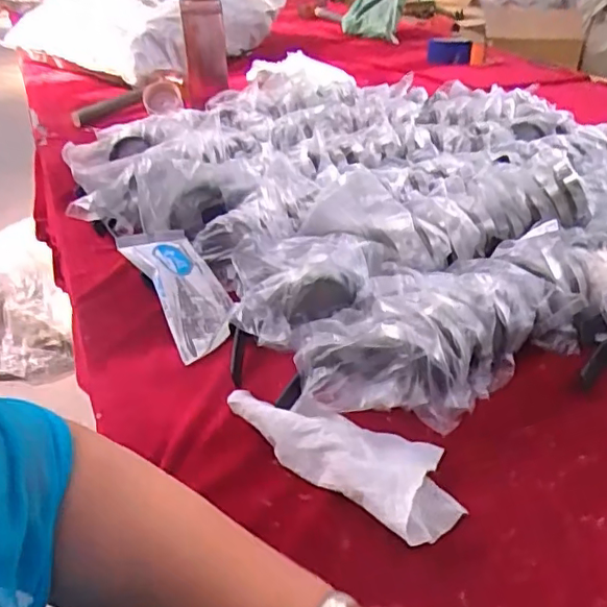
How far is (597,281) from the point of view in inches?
20.86

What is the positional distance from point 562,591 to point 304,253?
0.35 m

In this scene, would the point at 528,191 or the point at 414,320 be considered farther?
the point at 528,191

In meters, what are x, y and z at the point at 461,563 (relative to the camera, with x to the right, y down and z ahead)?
(0.097, 0.160, 0.368)

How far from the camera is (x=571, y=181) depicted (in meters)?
0.63

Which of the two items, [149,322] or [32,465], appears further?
[149,322]

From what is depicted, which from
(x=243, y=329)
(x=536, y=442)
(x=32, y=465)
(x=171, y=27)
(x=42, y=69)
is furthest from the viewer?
(x=42, y=69)

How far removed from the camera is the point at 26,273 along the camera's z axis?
1691mm

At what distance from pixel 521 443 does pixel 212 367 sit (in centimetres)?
26.5

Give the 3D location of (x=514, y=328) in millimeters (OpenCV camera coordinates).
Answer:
(176, 20, 500)

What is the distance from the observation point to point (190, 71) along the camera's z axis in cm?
139.5

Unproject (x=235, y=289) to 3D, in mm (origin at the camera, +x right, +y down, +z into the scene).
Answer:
(-72, -15, 637)

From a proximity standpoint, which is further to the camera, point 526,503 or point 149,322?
point 149,322

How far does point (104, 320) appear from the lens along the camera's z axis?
0.60 meters

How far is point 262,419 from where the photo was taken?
0.45 meters

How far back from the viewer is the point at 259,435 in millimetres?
459

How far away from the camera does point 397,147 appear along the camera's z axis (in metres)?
0.83

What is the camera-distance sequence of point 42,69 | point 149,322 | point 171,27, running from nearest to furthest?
point 149,322, point 171,27, point 42,69

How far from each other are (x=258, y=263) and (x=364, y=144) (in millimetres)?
319

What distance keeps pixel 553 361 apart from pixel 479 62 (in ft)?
4.00

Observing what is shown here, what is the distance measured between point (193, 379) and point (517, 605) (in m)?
0.31

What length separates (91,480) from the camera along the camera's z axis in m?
0.31

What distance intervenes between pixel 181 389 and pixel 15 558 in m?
0.26
